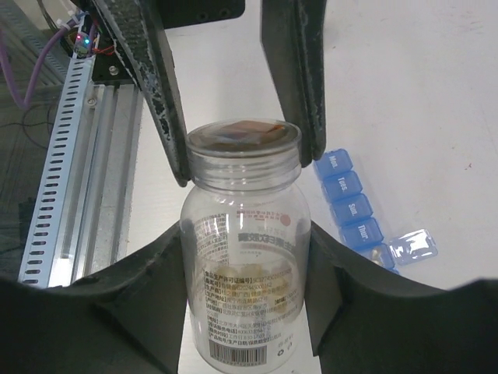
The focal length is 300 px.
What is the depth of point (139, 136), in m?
0.402
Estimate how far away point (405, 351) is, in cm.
5.5
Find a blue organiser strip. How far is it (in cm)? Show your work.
Position in the image: (352, 210)
Edges: (335, 220), (370, 206)
Span in the image = √((370 - 335)² + (220 - 206)²) = 38 px
Real span ≈ 4.0 cm
Distance from the camera = focal length · real span / span in the image = 300 · 4.0 / 38 = 31.6 cm
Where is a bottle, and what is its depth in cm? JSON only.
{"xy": [246, 224], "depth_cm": 10.0}
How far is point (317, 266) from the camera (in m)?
0.109
